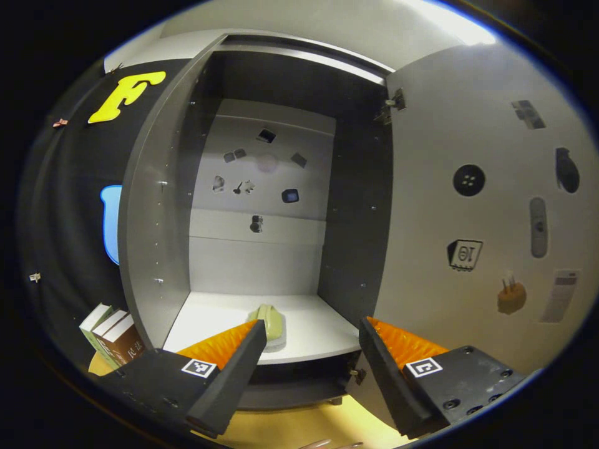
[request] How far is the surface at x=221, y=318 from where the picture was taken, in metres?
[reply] 0.341
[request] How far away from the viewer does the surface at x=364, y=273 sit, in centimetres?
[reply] 34.7
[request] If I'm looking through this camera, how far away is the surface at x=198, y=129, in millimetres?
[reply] 346
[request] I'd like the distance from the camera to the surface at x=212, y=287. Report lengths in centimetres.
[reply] 46.3
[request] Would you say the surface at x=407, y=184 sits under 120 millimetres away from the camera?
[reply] no
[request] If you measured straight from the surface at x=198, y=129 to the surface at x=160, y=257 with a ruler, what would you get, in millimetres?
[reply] 304
